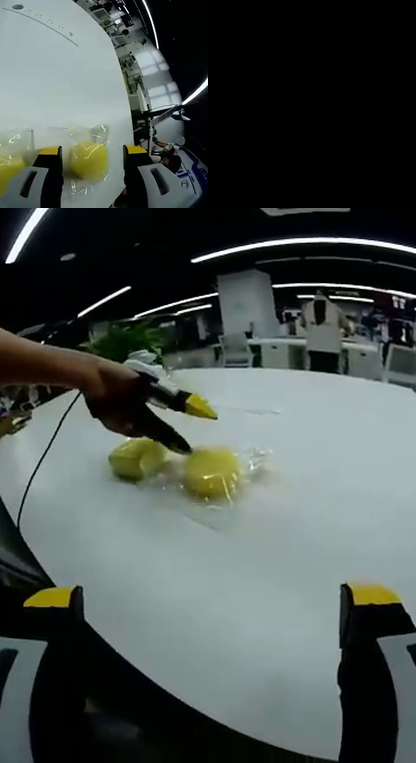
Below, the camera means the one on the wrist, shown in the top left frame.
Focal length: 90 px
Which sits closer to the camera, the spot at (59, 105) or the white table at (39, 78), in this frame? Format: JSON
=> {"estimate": "white table at (39, 78)"}
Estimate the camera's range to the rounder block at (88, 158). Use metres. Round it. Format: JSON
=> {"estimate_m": 0.13}
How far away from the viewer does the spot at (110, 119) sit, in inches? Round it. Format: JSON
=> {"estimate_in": 12}
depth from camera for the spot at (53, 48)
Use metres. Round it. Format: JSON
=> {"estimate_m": 0.15}
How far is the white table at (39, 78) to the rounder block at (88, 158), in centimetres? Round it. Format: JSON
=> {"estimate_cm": 16}
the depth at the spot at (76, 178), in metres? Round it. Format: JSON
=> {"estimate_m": 0.13}
